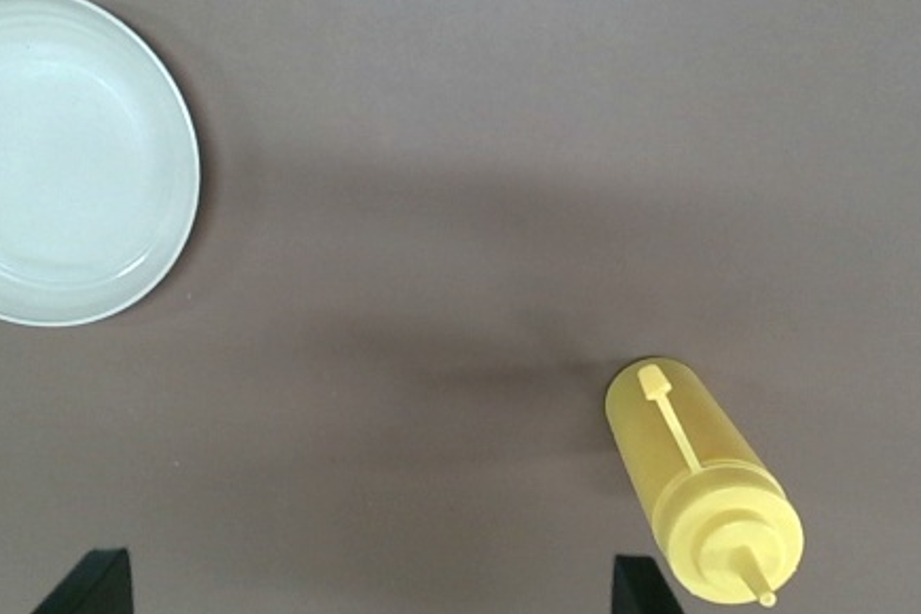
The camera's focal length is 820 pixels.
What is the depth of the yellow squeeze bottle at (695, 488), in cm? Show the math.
Physical size: about 5.9 cm
Opposite edges: (648, 516), (754, 454)
Size in pixels = sqrt((754 - 648)^2 + (516 - 454)^2) = 123 px
Depth = focal length * physical size / size in pixels = 820 * 5.9 / 123 = 39.3 cm
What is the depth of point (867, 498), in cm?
54.3
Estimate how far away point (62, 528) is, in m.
0.564
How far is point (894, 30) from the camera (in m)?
0.467
